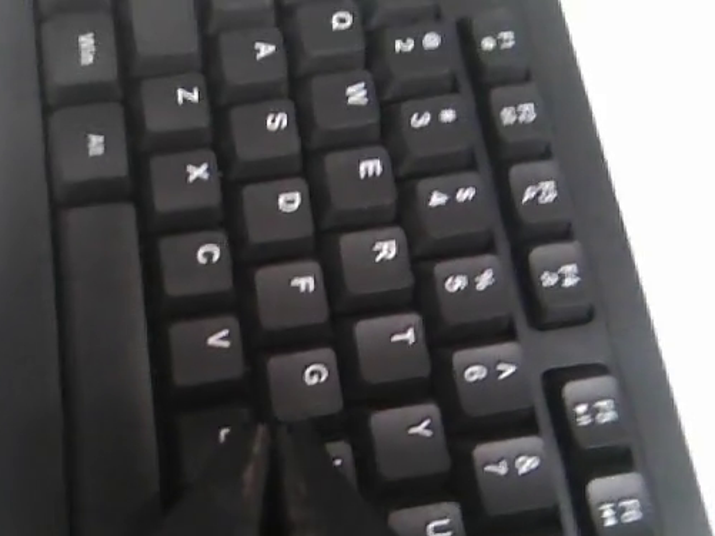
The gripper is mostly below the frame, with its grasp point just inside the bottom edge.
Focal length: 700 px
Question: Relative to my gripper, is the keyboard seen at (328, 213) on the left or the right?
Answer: Right.

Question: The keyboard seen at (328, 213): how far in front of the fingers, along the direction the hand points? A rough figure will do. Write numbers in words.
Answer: Five centimetres.

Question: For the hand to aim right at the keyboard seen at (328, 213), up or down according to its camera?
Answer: Up.

